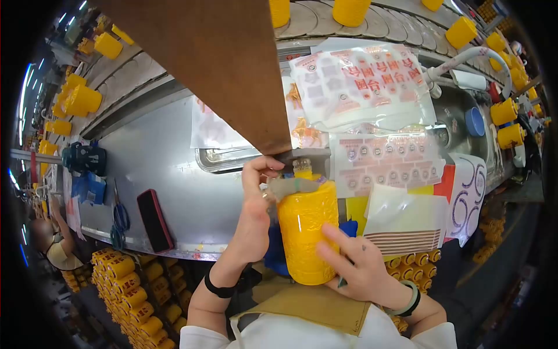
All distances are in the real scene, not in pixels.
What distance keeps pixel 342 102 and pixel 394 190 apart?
21.1 cm

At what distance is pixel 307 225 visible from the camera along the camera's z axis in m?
0.215

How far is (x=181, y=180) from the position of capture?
1.243 feet

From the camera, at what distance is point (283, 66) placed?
37.4 cm

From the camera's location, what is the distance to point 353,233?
1.036 ft

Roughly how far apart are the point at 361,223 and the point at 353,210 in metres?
0.035

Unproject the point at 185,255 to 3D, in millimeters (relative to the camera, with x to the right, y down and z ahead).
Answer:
(-248, 217, 360)

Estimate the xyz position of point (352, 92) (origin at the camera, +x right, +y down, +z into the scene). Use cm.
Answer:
(14.6, -16.5, 34.3)

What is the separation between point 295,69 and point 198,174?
32.8cm

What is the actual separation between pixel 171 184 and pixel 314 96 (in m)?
0.396

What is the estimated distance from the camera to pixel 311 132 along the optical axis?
0.359 m

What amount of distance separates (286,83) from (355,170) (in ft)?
0.788

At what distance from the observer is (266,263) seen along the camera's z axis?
1.052 feet

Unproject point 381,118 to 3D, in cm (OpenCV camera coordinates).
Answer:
(21.7, -11.1, 34.6)

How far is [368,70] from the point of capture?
347 millimetres

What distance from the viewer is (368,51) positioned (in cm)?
33.9

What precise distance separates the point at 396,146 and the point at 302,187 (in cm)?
26.8

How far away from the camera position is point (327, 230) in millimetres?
207
